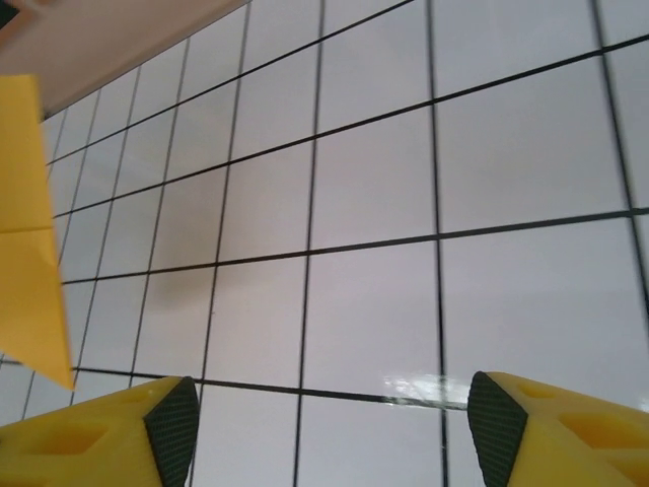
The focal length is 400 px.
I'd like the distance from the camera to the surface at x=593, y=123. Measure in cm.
22.3 cm.
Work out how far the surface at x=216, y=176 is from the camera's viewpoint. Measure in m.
0.391 m.
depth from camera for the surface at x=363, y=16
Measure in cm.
34.1 cm.
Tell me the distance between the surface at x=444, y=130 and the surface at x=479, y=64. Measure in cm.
5.1 cm.
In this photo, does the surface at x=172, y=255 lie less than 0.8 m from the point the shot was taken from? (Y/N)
Y.
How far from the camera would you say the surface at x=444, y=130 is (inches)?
10.7 in.
